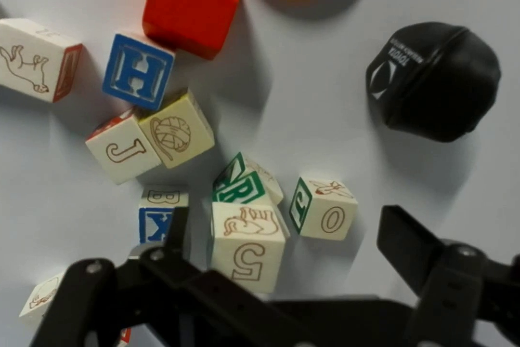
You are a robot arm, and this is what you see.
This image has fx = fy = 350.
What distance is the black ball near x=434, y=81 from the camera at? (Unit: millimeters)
165 mm.
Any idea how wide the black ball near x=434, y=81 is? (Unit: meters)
0.06 m.
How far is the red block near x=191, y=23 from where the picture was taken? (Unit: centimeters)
16 cm.
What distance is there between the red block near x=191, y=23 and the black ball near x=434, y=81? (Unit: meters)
0.12 m.
